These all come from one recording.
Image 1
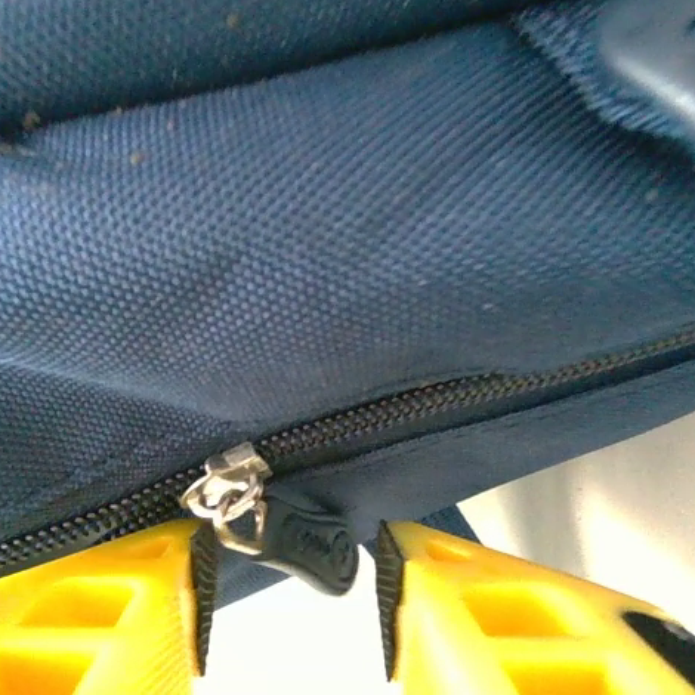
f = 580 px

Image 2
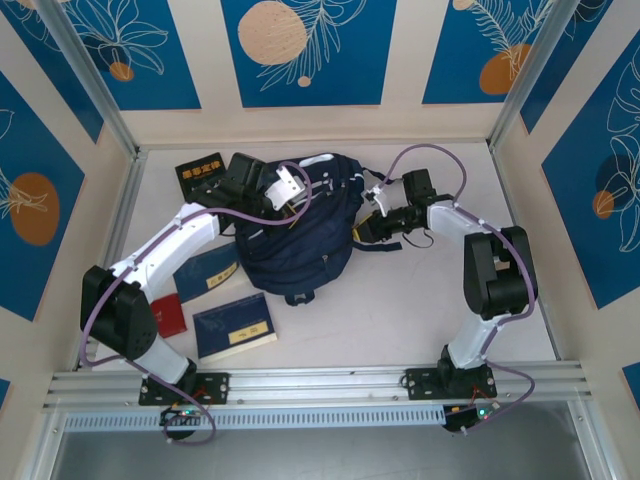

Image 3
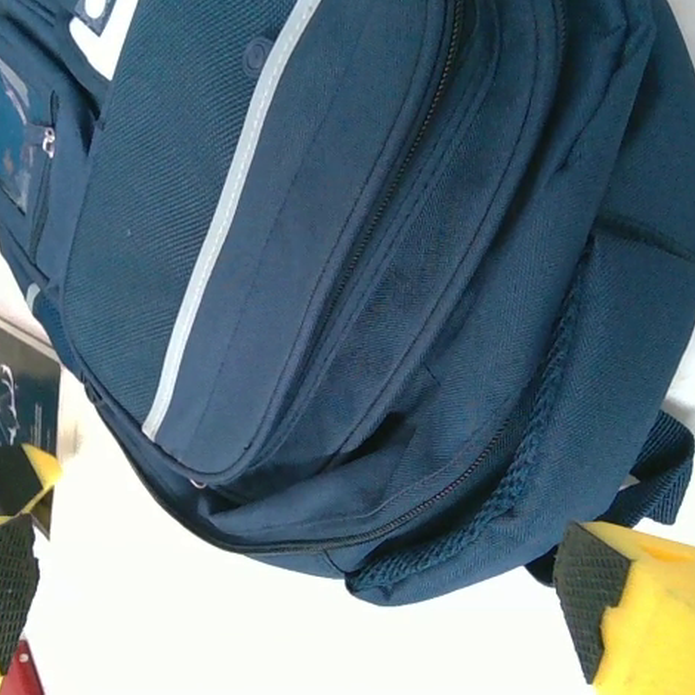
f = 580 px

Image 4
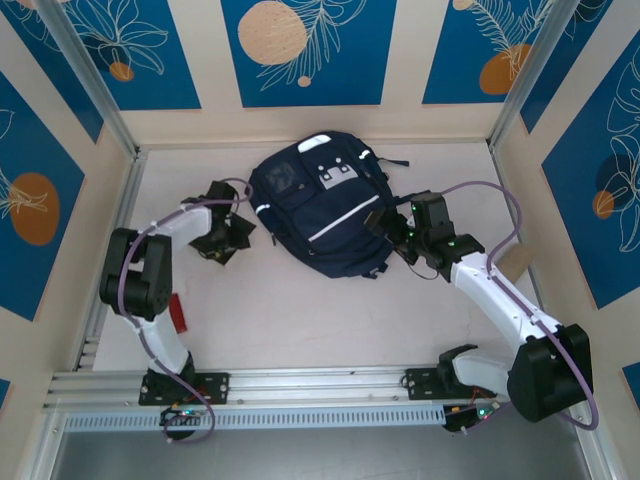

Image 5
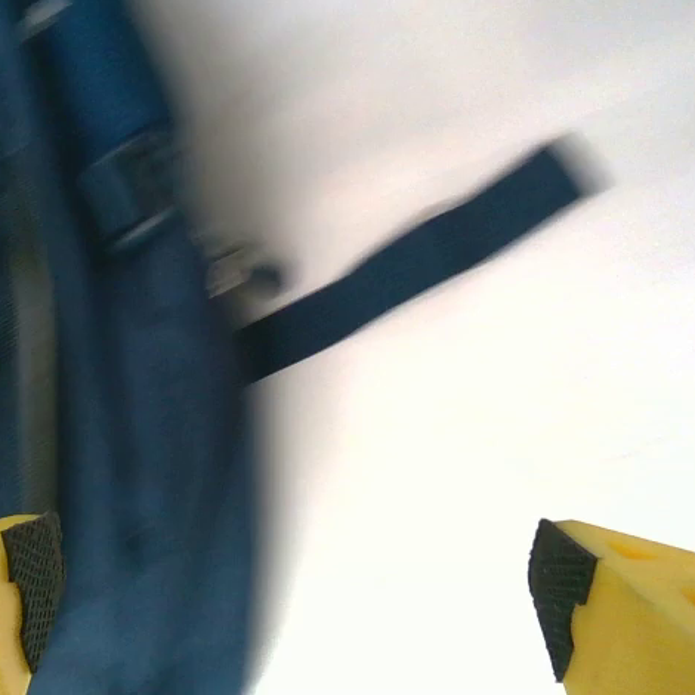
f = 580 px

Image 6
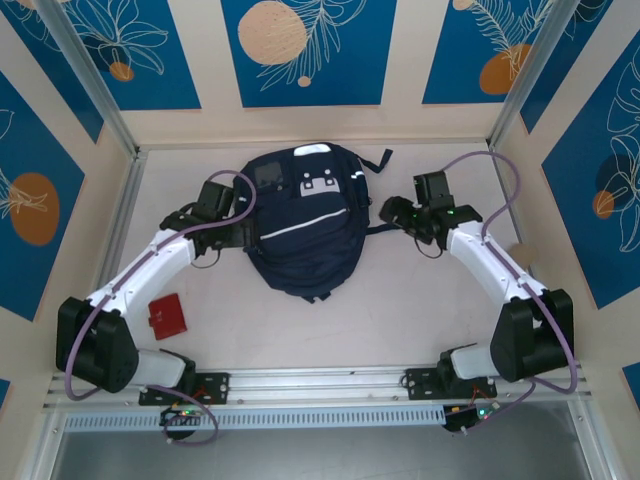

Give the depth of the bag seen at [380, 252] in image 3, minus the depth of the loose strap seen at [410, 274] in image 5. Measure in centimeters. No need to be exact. -5 cm
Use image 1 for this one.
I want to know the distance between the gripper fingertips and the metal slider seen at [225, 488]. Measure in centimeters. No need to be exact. 2 cm
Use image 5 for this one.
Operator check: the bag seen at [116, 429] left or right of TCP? Left
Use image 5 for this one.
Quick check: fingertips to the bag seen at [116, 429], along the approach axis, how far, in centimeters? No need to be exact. 9 cm
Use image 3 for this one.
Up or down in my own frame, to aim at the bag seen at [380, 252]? Up
